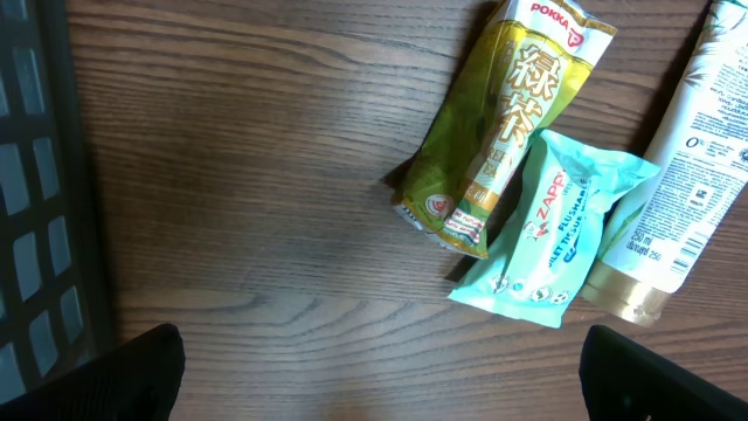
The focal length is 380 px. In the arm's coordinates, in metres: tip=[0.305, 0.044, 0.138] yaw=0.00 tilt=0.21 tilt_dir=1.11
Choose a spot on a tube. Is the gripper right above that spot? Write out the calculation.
Tube: pixel (669, 214)
Where the gripper would land: (352, 204)
Offset right in the picture ≈ 0.178 m
Offset up in the picture ≈ 0.002 m
Picture right, in the arm's axes = (cos(yaw), sin(yaw)) = (cos(0.00), sin(0.00)) = (1.000, 0.000)
Picture up, in the arm's axes = (-sin(yaw), cos(yaw)) = (0.000, 1.000)
Move = offset right · picture right + offset up · picture up = 0.178 · (1.000, 0.000) + 0.002 · (0.000, 1.000) = (0.178, 0.002) m
New position = tip + move = (0.305, 0.044) + (0.178, 0.002) = (0.483, 0.046) m
Length of the move = √(0.178² + 0.002²) = 0.178 m
Lined up (within 0.02 m)? 0.178 ≥ 0.02, so no
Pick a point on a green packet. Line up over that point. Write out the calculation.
Green packet: pixel (520, 284)
Where the gripper would land: (352, 204)
Offset right in the picture ≈ 0.101 m
Offset up in the picture ≈ -0.045 m
Picture right, in the arm's axes = (cos(yaw), sin(yaw)) = (cos(0.00), sin(0.00)) = (1.000, 0.000)
Picture up, in the arm's axes = (-sin(yaw), cos(yaw)) = (0.000, 1.000)
Move = offset right · picture right + offset up · picture up = 0.101 · (1.000, 0.000) + (-0.045) · (0.000, 1.000) = (0.101, -0.045) m
New position = tip + move = (0.305, 0.044) + (0.101, -0.045) = (0.406, -0.001) m
Length of the move = √(0.101² + (-0.045)²) = 0.111 m
Lined up before moving (within 0.02 m)? 0.111 ≥ 0.02, so no
